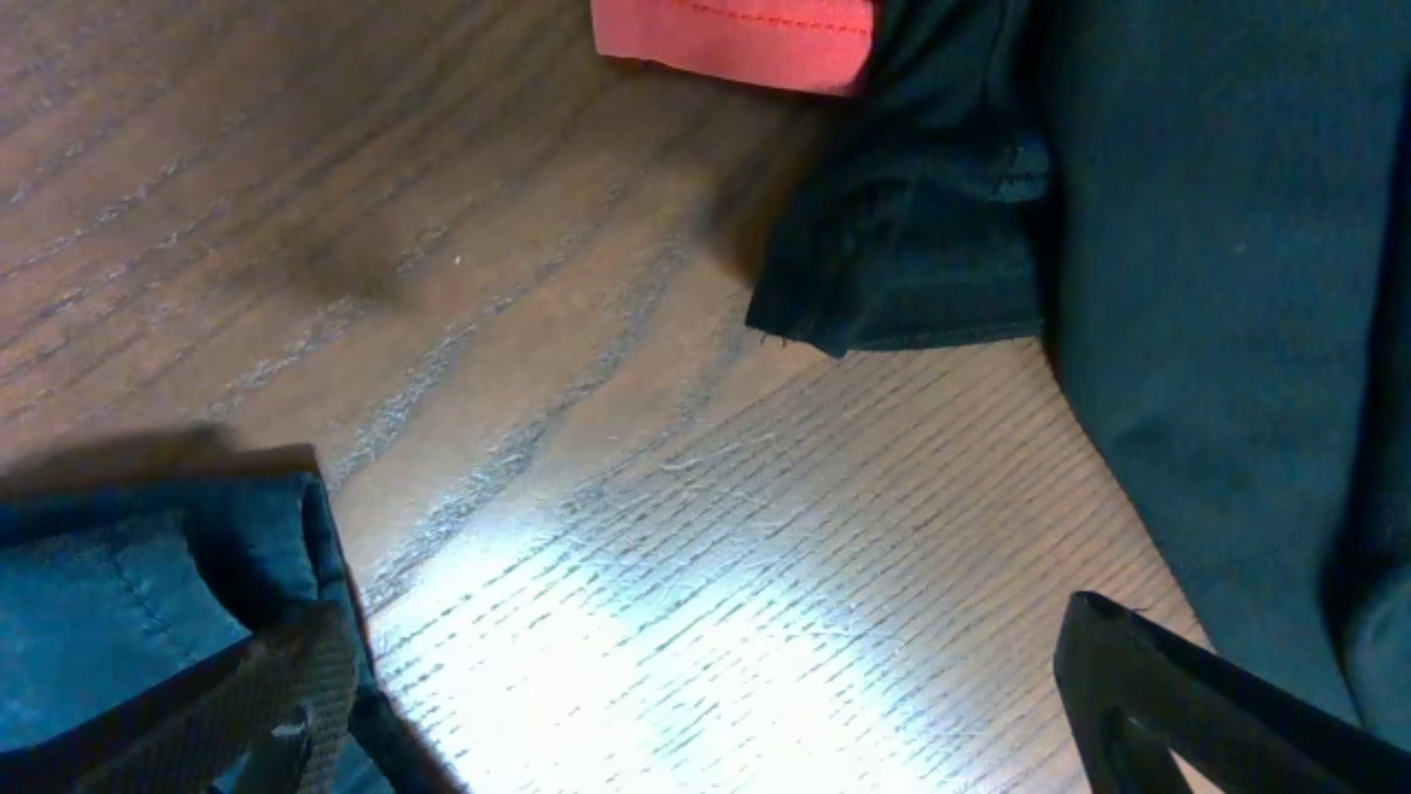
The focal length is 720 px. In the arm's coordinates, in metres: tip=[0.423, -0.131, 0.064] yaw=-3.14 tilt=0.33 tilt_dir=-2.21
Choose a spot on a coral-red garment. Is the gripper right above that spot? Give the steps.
Coral-red garment: at (766, 43)
Going straight down, the gripper lands at: (635, 489)
Offset right in the image: about 0.024 m
Offset up in the image: about 0.095 m
Image right, in the arm's axes = (cos(yaw), sin(yaw)) = (cos(-3.14), sin(-3.14)) = (-1.000, -0.002)
Image up, in the arm's axes = (-sin(yaw), cos(yaw)) = (0.002, -1.000)
Move = offset right * image right + offset up * image up = 0.024 * (-1.000, -0.002) + 0.095 * (0.002, -1.000) = (-0.024, -0.095) m
Goal = tip + move = (0.423, -0.131) + (-0.024, -0.095) = (0.399, -0.226) m
Length of the move = sqrt((-0.024)^2 + (-0.095)^2) = 0.098 m
Lined up (within 0.02 m)? 0.098 >= 0.02, so no
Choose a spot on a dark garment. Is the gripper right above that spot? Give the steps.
Dark garment: at (155, 570)
Going straight down, the gripper lands at: (635, 489)
Offset right in the image: about -0.099 m
Offset up in the image: about -0.010 m
Image right, in the arm's axes = (cos(yaw), sin(yaw)) = (cos(-3.14), sin(-3.14)) = (-1.000, -0.002)
Image up, in the arm's axes = (-sin(yaw), cos(yaw)) = (0.002, -1.000)
Move = offset right * image right + offset up * image up = -0.099 * (-1.000, -0.002) + (-0.010) * (0.002, -1.000) = (0.099, 0.010) m
Goal = tip + move = (0.423, -0.131) + (0.099, 0.010) = (0.522, -0.121) m
Length of the move = sqrt(0.099^2 + 0.010^2) = 0.100 m
Lined up (within 0.02 m)? 0.100 >= 0.02, so no
